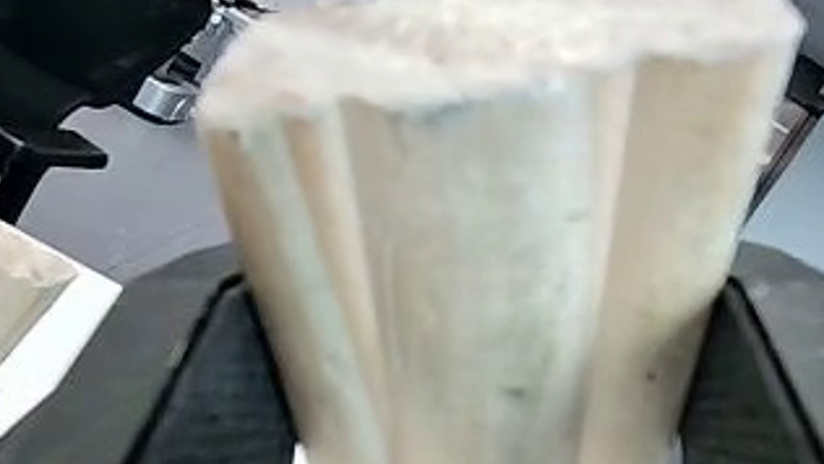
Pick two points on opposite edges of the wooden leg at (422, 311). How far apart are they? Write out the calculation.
True size ≈ 4.6 cm
Edges: (241, 257), (683, 391)
Size in the image = √((683 - 241)² + (391 - 257)²) = 462 px
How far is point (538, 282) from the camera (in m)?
0.070
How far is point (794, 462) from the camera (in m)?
0.059
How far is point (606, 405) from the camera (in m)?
0.080
